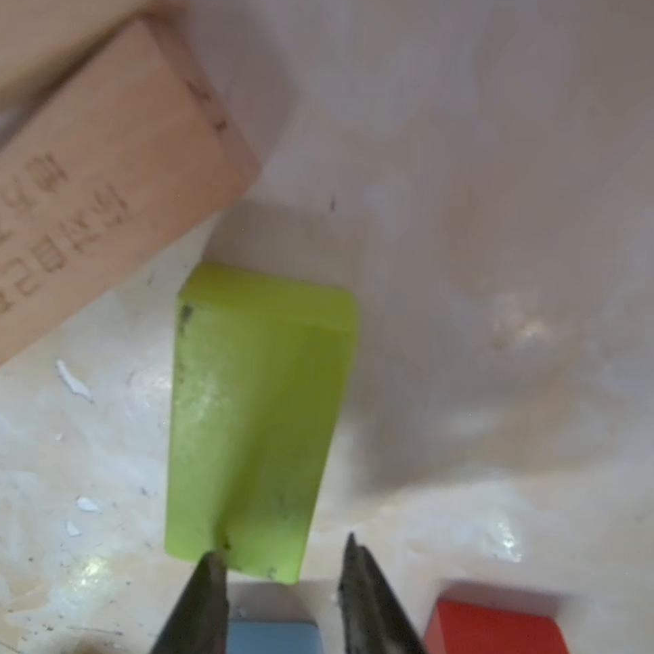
lens-to-short green block at (253, 418) distance: 83 mm
lateral gap from the gripper to the short green block at (253, 418): left: 6 mm
